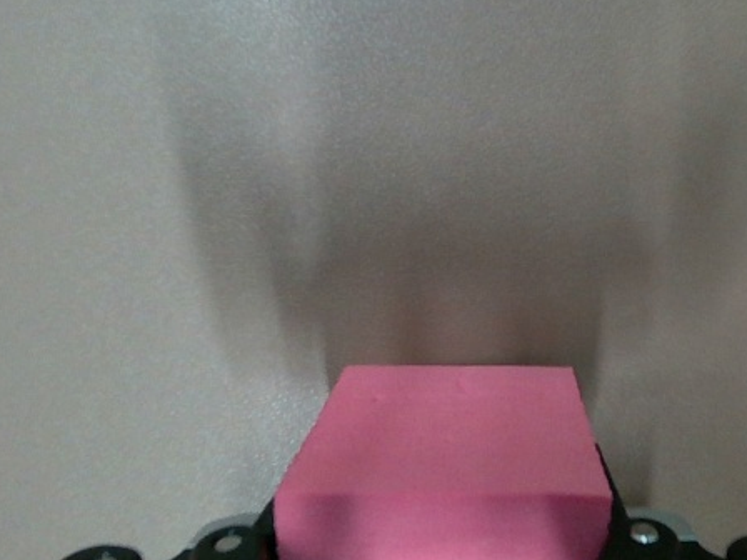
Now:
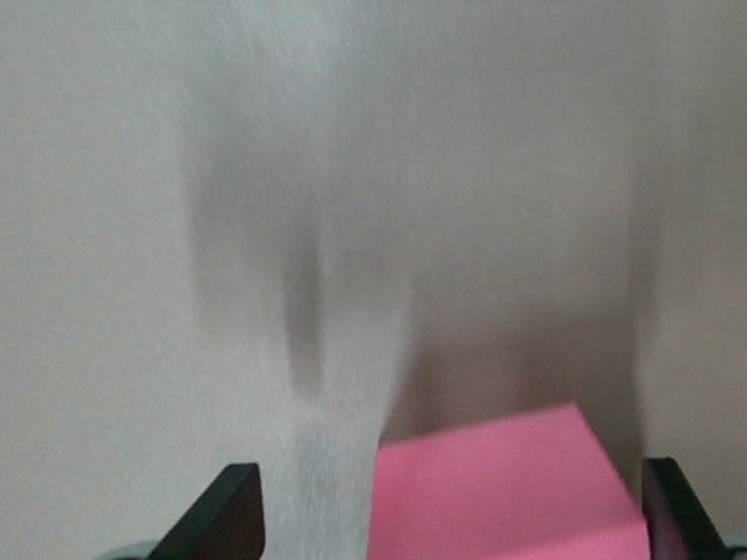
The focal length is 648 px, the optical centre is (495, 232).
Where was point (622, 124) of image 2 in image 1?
[604, 27]
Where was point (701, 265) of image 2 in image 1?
[693, 186]
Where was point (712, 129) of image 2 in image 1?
[705, 31]
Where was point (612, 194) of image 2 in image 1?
[594, 108]
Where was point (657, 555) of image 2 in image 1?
on the gripper
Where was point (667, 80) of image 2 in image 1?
out of view
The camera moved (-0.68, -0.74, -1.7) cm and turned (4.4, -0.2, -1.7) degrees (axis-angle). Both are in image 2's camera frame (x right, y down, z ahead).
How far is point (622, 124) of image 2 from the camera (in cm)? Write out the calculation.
Same point in image 1: (604, 27)
Lens distortion: small
Corrected for the turn = (604, 27) rotated by (-4.4, 0.2, 1.7) degrees = (609, 84)
Shift in y = 84 − 124 = -40 px
Pixels from centre = 84 − 232 = -148 px
Depth = (focal length × move down − pixels from centre × move ahead) ÷ shift = (648 × (-0.74) − (-148) × (-1.7)) ÷ (-40) = (-479.52 − 251.6) ÷ (-40) = -731.12 ÷ (-40) = 18.3 cm
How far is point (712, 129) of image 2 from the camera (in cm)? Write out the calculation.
Same point in image 1: (705, 31)
Lens distortion: small
Corrected for the turn = (705, 31) rotated by (-4.4, 0.2, 1.7) degrees = (708, 90)
Shift in y = 90 − 129 = -39 px
Pixels from centre = 90 − 232 = -142 px
Depth = (focal length × move down − pixels from centre × move ahead) ÷ shift = (648 × (-0.74) − (-142) × (-1.7)) ÷ (-39) = (-479.52 − 241.4) ÷ (-39) = -720.92 ÷ (-39) = 18.5 cm
